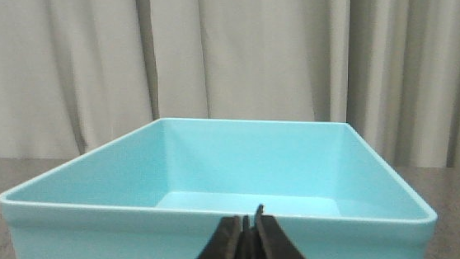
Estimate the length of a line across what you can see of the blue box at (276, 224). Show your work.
Actual span ~ 22.8 cm
Endpoints: (12, 241), (434, 214)
Span in pixels = sqrt((434 - 12)**2 + (241 - 214)**2) = 423 px
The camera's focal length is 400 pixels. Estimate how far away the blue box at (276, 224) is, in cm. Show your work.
Distance = focal length * actual span / span in pixels = 400 * 22.8 / 423 = 21.6 cm
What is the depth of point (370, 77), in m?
0.69
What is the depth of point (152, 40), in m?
0.67
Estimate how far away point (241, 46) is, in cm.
68.0
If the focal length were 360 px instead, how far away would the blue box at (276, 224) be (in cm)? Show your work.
Distance = focal length * actual span / span in pixels = 360 * 22.8 / 423 = 19.4 cm
